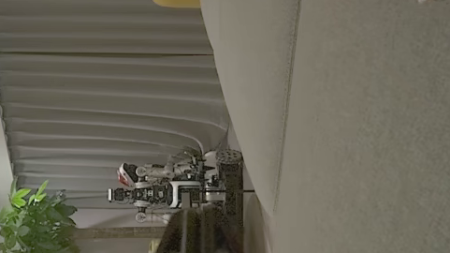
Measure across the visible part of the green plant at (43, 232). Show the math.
Real span ≈ 60.9 cm
Edge pixels: (0, 237), (73, 229)
Span in the image = √((73 - 0)² + (237 - 229)²) = 73 px
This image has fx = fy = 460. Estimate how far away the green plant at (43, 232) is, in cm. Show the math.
Depth = focal length · real span / span in the image = 460 · 60.9 / 73 = 383.8 cm
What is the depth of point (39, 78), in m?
4.133
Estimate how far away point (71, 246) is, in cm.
410.9
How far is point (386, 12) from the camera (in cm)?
24.7
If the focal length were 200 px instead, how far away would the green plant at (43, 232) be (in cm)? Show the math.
Depth = focal length · real span / span in the image = 200 · 60.9 / 73 = 166.8 cm
